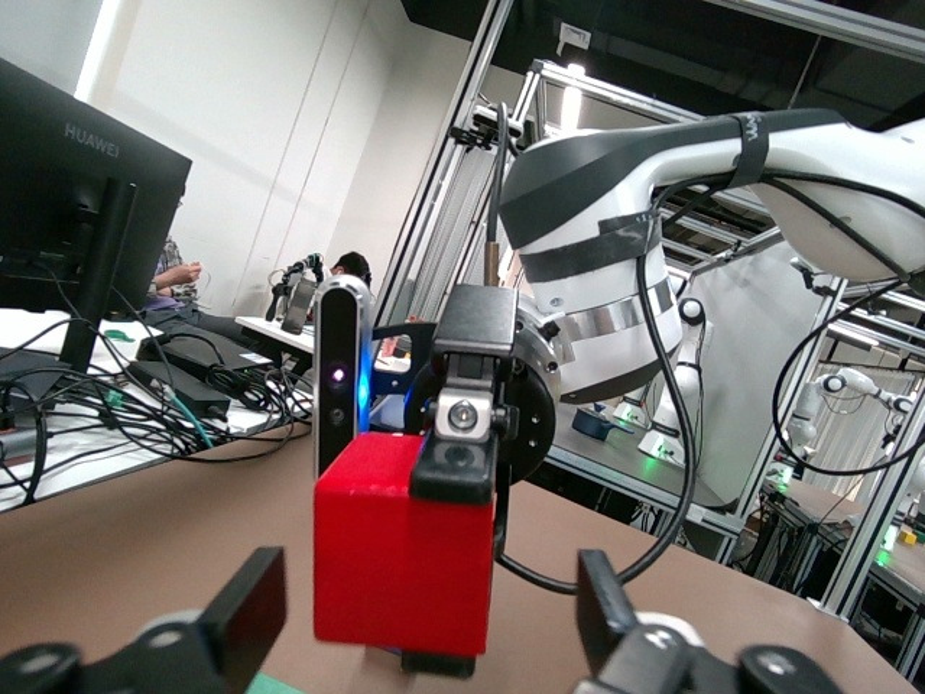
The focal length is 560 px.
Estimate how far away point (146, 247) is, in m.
1.062
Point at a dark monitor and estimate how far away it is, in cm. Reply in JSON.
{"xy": [91, 191], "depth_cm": 87.6}
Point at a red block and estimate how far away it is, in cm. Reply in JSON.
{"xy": [402, 563], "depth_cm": 16.9}
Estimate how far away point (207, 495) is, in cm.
71.8
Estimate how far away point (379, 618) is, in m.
0.170
